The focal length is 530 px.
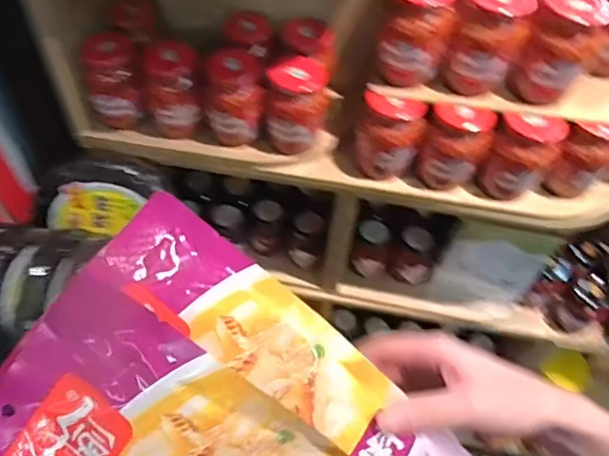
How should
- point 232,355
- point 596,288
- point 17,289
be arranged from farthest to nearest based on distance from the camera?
point 596,288 > point 17,289 > point 232,355

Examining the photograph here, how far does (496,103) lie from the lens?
669 mm

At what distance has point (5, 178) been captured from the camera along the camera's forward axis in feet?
2.588

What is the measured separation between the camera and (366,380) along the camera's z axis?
371mm

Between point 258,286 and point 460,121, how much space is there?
418mm

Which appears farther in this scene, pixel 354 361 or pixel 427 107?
pixel 427 107

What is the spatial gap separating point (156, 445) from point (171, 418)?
19 millimetres

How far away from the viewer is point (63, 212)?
758mm

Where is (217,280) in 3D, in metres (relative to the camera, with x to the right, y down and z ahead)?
(-0.057, 0.034, 0.345)

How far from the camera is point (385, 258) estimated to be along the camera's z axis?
37.04 inches

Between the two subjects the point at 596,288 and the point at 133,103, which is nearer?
the point at 133,103

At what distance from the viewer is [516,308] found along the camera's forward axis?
96.6 cm

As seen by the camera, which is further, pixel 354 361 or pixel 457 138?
pixel 457 138

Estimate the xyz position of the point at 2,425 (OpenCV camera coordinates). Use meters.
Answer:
(-0.169, 0.110, 0.295)

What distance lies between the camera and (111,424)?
0.294 meters

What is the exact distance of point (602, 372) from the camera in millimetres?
1210

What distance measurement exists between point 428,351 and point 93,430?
0.239 metres

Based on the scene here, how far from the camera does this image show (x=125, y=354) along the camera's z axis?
0.952 feet

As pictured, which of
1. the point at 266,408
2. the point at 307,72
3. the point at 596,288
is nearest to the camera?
the point at 266,408

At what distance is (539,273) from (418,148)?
35.2cm

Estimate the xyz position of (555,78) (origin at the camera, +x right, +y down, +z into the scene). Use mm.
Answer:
(288, -173, 624)

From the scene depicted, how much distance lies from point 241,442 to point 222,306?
3.19 inches

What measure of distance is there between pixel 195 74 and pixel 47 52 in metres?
0.182
